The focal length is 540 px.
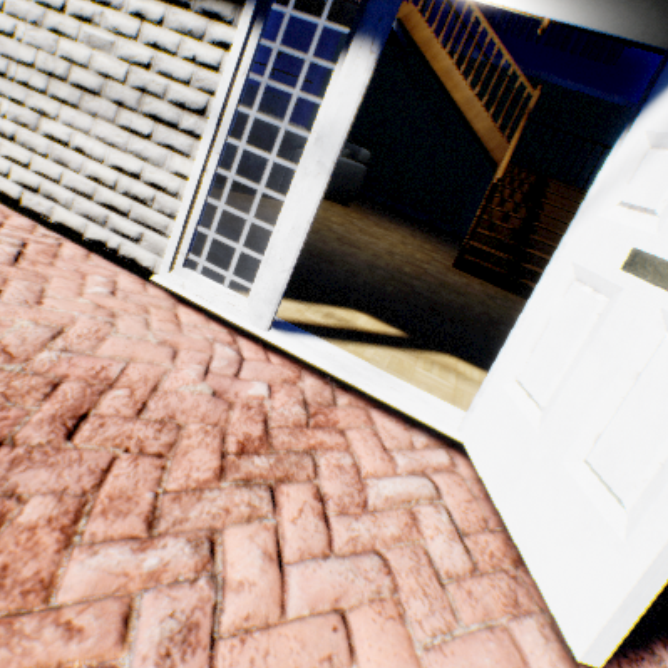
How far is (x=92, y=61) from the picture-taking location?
274 cm

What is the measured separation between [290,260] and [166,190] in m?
0.82

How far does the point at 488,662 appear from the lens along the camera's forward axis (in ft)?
5.59

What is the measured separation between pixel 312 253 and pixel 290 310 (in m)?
1.76

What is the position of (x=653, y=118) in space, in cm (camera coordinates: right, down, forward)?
(119, -83, 211)

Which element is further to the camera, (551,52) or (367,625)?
(551,52)

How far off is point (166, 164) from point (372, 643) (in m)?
2.38

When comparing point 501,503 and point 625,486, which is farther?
point 501,503

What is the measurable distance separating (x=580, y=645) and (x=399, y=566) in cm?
52

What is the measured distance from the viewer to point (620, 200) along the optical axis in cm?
216

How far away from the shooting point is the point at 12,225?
2981mm

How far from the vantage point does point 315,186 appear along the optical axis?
2.61 meters

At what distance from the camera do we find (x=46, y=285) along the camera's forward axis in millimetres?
2491

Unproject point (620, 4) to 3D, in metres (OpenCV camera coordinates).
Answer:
(2.81, -3.31, 5.42)

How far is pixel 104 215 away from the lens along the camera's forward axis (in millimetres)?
2966

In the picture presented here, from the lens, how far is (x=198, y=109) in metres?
2.67

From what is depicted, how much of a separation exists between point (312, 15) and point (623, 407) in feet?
38.6

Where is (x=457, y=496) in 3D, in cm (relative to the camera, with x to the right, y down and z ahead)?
(51, 68, 248)

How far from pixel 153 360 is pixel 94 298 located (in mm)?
580

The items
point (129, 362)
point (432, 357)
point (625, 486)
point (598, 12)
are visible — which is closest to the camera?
point (625, 486)

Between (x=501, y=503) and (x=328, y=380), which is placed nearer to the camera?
(x=501, y=503)

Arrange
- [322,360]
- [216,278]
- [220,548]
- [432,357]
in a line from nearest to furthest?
1. [220,548]
2. [322,360]
3. [216,278]
4. [432,357]

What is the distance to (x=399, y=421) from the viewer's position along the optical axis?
290cm
